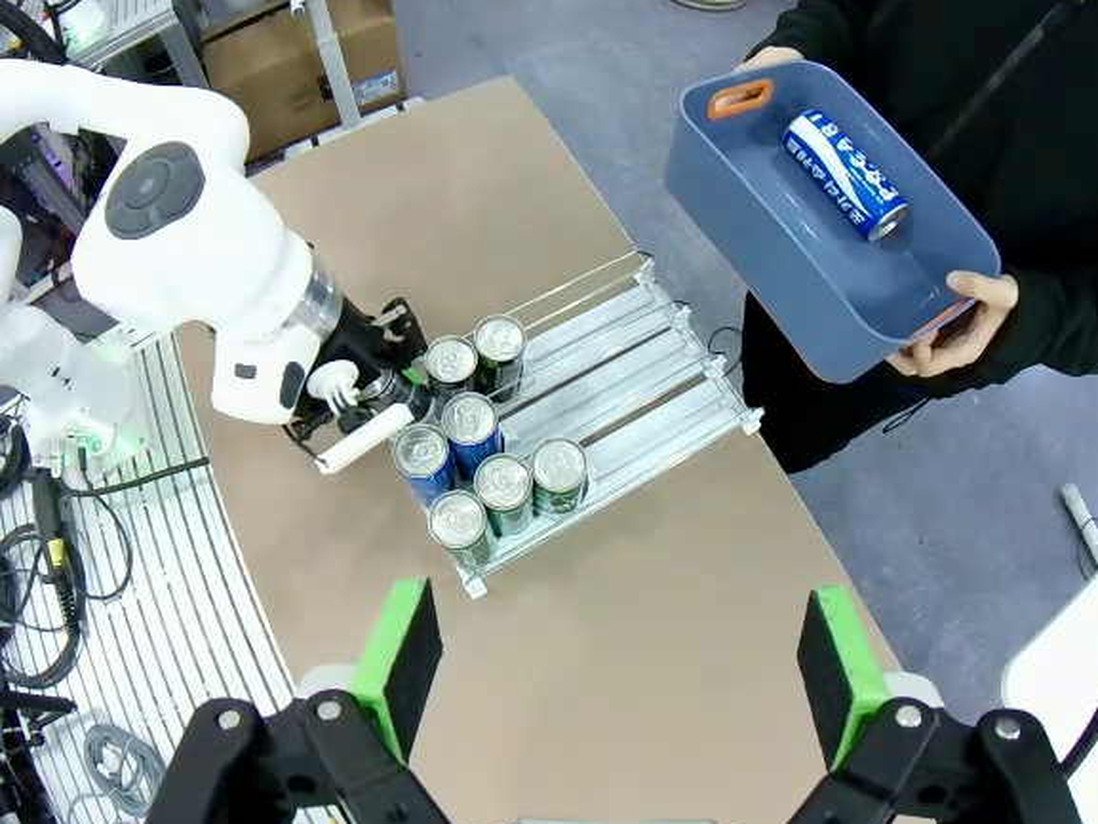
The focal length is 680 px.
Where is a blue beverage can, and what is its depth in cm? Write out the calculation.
Location: (470, 421)
Opposite edges: (458, 395), (484, 458)
Span in pixels = sqrt((484 - 458)^2 + (458 - 395)^2) = 68 px
Physical span ≈ 6.4 cm
Distance = focal length * physical span / span in pixels = 680 * 6.4 / 68 = 64.0 cm
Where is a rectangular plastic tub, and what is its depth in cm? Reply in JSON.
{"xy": [843, 330], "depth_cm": 52.3}
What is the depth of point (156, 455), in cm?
84.8
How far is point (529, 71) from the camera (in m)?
2.129
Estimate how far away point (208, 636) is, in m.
0.769
